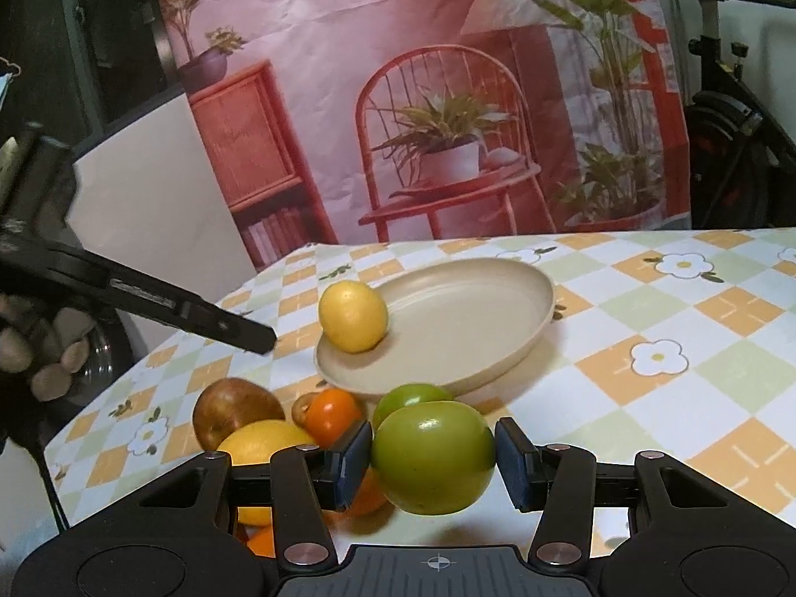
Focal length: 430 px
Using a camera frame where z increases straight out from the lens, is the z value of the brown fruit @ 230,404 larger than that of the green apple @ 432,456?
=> yes
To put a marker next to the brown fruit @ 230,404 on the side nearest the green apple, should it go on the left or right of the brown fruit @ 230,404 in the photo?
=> right
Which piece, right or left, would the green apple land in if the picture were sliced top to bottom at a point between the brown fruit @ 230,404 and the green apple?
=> right
